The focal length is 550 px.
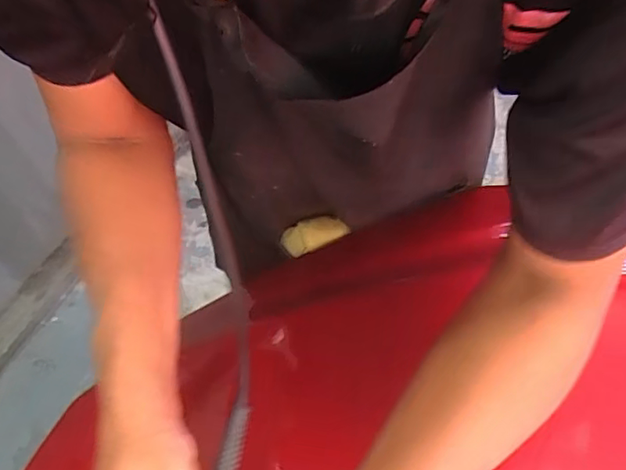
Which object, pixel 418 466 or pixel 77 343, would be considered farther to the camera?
pixel 77 343

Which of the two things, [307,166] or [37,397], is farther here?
[37,397]

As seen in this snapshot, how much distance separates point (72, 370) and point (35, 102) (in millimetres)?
730

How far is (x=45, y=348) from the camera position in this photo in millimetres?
1550

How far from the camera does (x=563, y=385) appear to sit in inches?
13.08

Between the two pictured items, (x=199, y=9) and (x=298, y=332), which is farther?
(x=298, y=332)

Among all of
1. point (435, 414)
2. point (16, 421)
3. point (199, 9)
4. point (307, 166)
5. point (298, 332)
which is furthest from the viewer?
point (16, 421)

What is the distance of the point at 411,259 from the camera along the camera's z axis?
63.5cm

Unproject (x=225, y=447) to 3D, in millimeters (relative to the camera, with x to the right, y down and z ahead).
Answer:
(-55, 135, 350)

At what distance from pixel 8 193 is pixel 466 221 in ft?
3.821

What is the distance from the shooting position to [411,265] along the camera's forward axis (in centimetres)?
63.3

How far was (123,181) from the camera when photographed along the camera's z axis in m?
0.398

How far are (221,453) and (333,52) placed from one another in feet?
0.824

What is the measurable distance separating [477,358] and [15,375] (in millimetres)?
1513

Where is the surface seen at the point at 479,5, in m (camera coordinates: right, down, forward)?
(0.082, -0.113, 0.271)

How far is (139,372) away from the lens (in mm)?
326

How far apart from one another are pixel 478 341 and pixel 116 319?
0.737 ft

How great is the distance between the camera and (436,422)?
1.021 feet

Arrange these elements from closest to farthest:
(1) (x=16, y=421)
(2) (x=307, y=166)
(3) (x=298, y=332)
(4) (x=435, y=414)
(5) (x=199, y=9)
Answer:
1. (5) (x=199, y=9)
2. (4) (x=435, y=414)
3. (2) (x=307, y=166)
4. (3) (x=298, y=332)
5. (1) (x=16, y=421)

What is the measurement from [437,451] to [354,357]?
0.312 meters

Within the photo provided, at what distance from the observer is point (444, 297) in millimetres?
611

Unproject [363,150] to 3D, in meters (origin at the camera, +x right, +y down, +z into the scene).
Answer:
(0.031, -0.051, 0.338)

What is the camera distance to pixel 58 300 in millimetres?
1604
